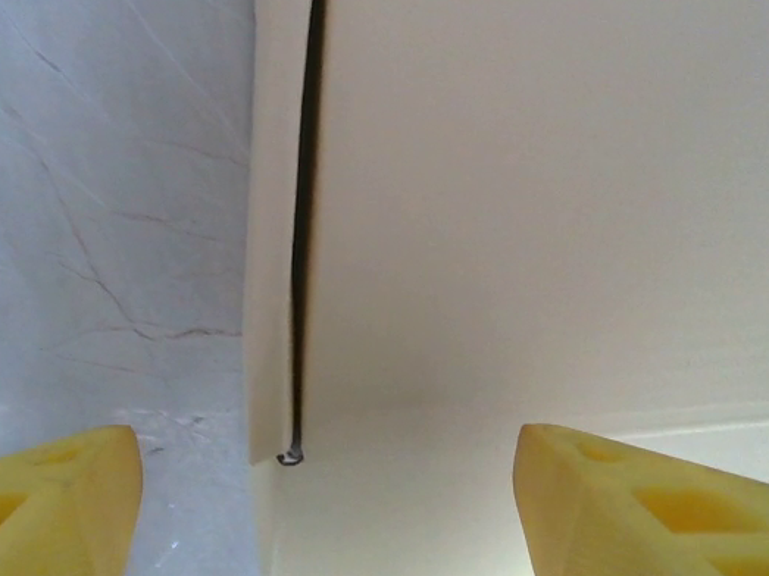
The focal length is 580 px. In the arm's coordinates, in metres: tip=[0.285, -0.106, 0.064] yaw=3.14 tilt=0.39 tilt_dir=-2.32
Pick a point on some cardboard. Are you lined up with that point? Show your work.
Cardboard: at (558, 213)
Going straight down, the gripper lands at: (271, 352)
Error right in the image ≈ 0.076 m
Error up in the image ≈ 0.031 m
Image right, in the arm's axes = (cos(yaw), sin(yaw)) = (cos(3.14), sin(3.14)) = (-1.000, 0.002)
Image up, in the arm's axes = (-sin(yaw), cos(yaw)) = (-0.002, -1.000)
Move = error right × image right + error up × image up = 0.076 × (-1.000, 0.002) + 0.031 × (-0.002, -1.000) = (-0.076, -0.031) m
Target = tip + move = (0.285, -0.106) + (-0.076, -0.031) = (0.209, -0.137) m
Length of the move = √((-0.076)² + (-0.031)²) = 0.082 m
Lined up (within 0.02 m)? 0.082 ≥ 0.02, so no
